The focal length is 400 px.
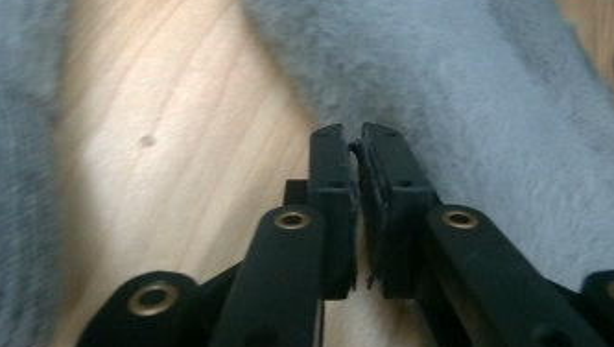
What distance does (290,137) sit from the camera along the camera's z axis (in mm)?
131

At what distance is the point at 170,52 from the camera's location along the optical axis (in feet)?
0.448

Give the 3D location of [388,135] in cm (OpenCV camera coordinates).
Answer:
(2.0, -0.9, 9.9)

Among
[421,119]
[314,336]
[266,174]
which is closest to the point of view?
[314,336]

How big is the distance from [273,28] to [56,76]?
0.208ft

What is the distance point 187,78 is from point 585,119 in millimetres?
130

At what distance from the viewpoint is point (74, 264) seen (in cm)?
11.1

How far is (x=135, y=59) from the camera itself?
0.134 m

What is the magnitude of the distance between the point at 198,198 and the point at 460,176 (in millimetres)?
74

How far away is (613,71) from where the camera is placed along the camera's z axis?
15.8cm

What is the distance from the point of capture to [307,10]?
0.112 meters

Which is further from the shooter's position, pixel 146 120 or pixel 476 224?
pixel 146 120

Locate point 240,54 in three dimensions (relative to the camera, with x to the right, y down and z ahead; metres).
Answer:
(-0.023, -0.041, 0.140)

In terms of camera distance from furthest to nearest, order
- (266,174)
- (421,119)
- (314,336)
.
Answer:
(266,174) → (421,119) → (314,336)

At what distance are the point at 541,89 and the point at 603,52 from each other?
7.0cm

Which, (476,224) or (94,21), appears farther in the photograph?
(94,21)

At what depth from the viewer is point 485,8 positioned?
129 millimetres

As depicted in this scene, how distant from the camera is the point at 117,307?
0.058 m

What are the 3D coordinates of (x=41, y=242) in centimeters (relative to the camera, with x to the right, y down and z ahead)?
(-5.8, 1.5, 9.1)

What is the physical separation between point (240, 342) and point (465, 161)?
0.077 m

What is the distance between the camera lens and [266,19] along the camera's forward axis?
0.387ft

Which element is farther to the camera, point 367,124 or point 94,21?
point 94,21

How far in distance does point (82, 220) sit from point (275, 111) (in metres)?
0.065
